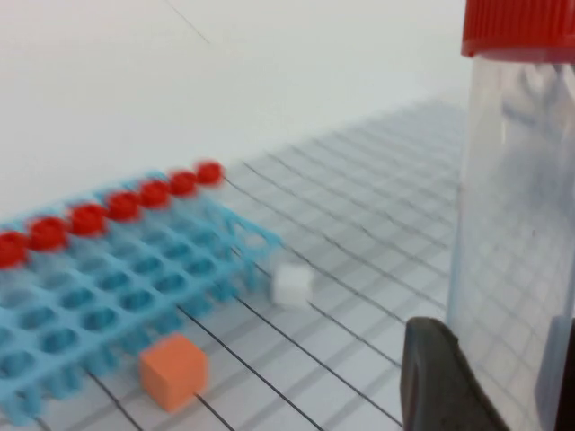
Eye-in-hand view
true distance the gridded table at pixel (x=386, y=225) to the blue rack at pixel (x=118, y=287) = 34.7 centimetres
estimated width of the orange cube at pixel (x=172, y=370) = 5.0 centimetres
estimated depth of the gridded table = 68.5 centimetres
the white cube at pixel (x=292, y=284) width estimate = 4.0 centimetres
